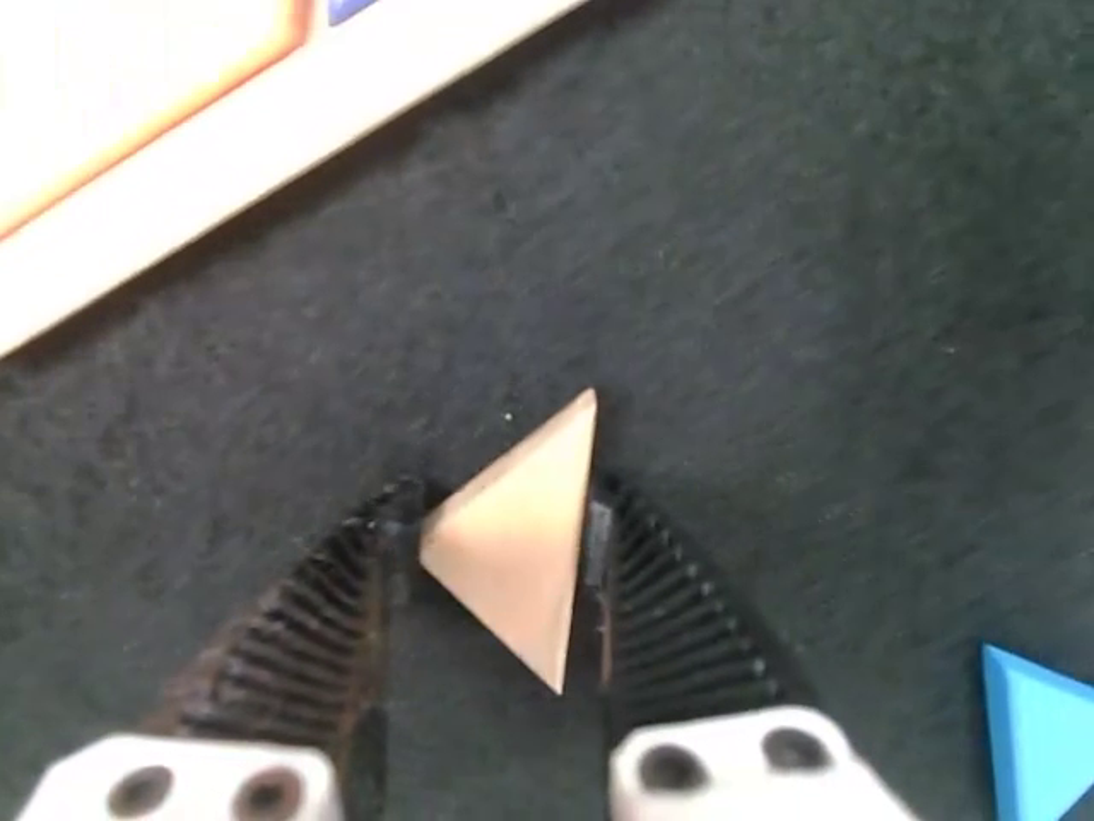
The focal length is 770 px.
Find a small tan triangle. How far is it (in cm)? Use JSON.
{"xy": [513, 548], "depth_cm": 11.8}
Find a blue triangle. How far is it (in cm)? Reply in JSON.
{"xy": [1045, 720], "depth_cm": 14.2}
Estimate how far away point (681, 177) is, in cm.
10.8
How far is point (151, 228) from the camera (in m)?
0.10
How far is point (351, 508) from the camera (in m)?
0.12
